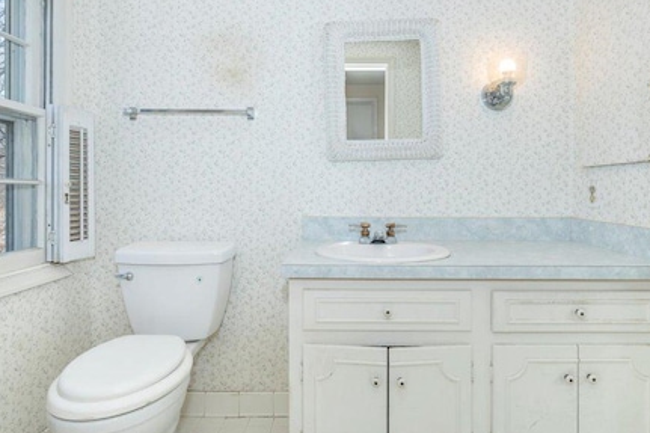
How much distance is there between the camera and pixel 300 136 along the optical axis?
205 centimetres

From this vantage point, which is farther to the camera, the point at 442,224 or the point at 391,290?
the point at 442,224

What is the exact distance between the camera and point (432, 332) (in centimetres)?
148

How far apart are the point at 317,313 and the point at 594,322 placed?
2.98 feet

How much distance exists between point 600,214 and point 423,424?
44.0 inches

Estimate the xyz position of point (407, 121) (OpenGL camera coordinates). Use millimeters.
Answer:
(381, 435, -1977)

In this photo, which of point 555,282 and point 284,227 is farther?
point 284,227

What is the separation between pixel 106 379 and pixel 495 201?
166 centimetres

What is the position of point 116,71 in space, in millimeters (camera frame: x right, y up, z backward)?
(-966, 679, -2076)

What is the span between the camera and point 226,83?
206 cm

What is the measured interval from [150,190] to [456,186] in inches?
55.8

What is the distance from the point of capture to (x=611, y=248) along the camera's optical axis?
1705mm

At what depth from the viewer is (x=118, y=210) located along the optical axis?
2.12 metres

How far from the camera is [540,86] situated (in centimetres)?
197

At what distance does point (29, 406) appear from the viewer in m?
1.79

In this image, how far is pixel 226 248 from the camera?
1.94 metres

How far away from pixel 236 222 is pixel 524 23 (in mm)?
1620

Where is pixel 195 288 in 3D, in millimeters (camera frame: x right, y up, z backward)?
(-526, -291, -1868)

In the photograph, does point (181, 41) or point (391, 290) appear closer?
point (391, 290)

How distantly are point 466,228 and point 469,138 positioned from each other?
16.4 inches

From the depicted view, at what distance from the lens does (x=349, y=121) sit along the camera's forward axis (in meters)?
1.99
